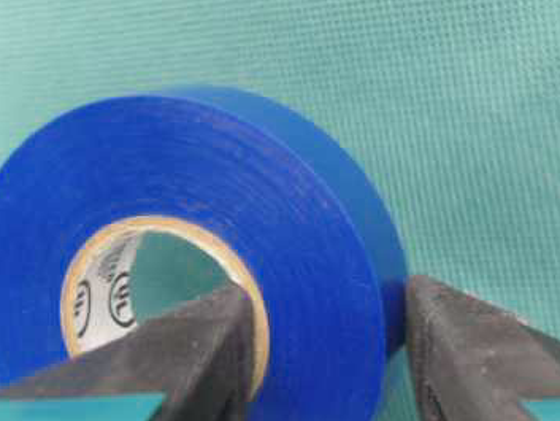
Question: For this image, is the camera closer to point 195,148 or not, when compared with point 372,89?
Answer: yes

Question: For this image, is the camera closer to point 26,321 or not, when compared with point 226,18?
Answer: yes

Question: For this image, is the camera closer to point 483,16 or not, when compared with point 113,205?
Answer: no

Question: Give the depth of point 345,77 relative to the camera.
Answer: 186 mm

